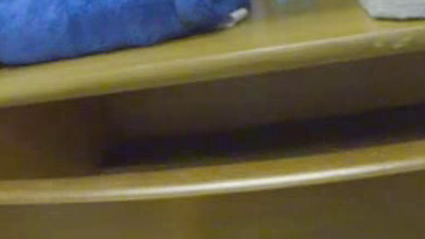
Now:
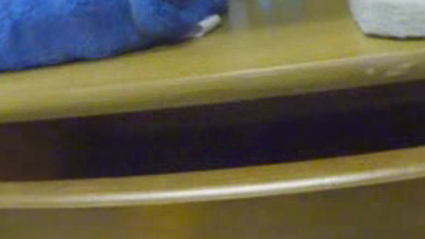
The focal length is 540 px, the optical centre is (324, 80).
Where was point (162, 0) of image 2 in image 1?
out of view
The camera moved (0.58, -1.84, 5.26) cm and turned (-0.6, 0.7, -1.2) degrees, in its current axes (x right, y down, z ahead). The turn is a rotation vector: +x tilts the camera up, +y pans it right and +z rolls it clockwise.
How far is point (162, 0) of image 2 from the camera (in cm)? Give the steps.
In image 1: out of view, so can't triangulate
Depth by eye ≈ 26.8 cm
